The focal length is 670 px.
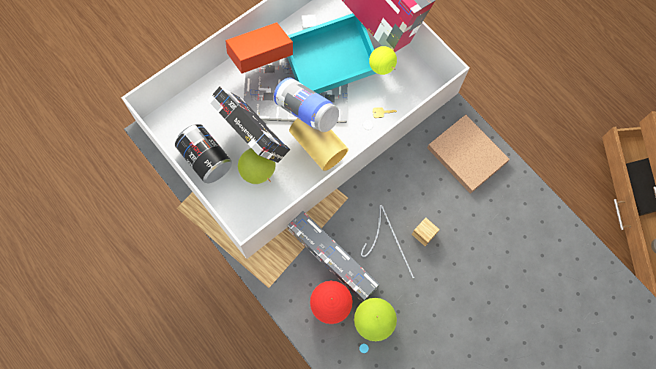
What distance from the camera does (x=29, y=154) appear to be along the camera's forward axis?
2.305 m

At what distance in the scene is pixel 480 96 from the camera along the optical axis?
2.409 meters

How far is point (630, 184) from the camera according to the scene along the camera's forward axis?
2197mm

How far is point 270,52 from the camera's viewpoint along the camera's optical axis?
1.393 m

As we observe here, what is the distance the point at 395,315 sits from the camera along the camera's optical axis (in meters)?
1.294

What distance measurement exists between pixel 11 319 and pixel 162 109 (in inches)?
43.08

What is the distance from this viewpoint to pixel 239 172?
138.4 cm

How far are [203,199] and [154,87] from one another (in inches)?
11.28

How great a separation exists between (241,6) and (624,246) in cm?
161.3

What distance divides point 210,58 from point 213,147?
22.0 cm

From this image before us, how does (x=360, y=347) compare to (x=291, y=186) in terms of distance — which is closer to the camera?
(x=360, y=347)

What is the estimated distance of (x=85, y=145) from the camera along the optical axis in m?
2.320

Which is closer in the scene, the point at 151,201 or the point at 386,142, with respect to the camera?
the point at 386,142

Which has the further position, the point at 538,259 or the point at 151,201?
the point at 151,201

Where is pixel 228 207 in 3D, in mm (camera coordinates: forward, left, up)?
(1409, 210, -49)

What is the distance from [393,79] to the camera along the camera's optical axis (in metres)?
1.512

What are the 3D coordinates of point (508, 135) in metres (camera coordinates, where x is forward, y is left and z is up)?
(2.362, -0.640, 0.173)
